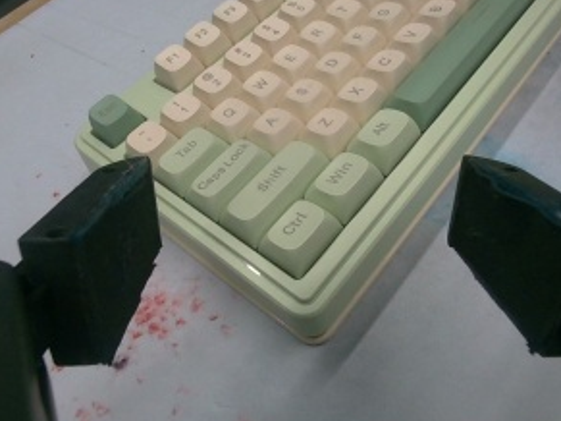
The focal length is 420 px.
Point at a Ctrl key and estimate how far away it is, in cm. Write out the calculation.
Pixel: (299, 232)
Edge pixels: (277, 263), (321, 209)
Size in pixels = sqrt((321 - 277)^2 + (263 - 209)^2) = 70 px
Actual size ≈ 2.1 cm
Distance from the camera = focal length * actual size / size in pixels = 420 * 2.1 / 70 = 12.6 cm
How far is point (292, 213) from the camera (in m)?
0.133
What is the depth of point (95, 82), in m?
0.271
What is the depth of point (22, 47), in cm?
33.0
